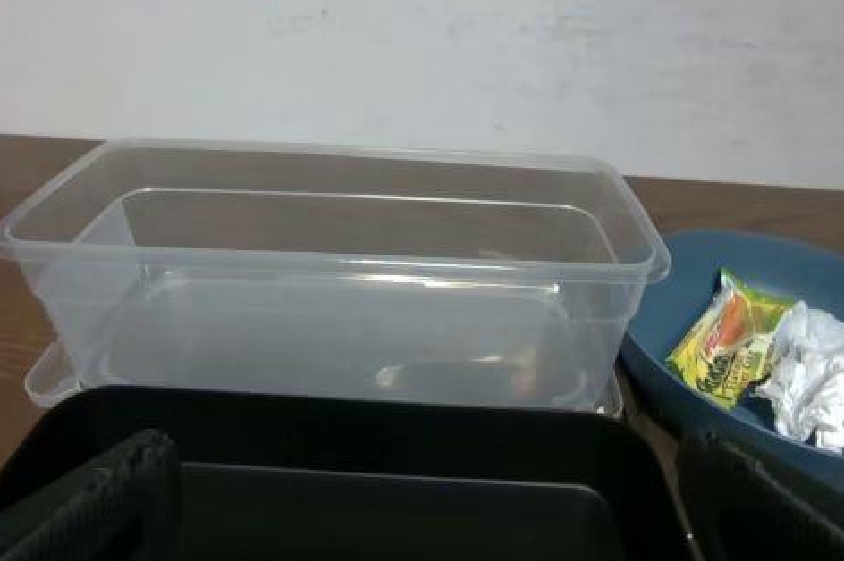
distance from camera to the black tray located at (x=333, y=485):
10.8 inches
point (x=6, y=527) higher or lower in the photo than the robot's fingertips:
lower
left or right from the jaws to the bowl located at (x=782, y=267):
right
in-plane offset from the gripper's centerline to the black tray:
1.7 inches to the left, then 5.8 inches down
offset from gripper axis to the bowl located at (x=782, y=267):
9.7 inches to the right, then 4.4 inches down
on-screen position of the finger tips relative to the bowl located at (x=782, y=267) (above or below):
below
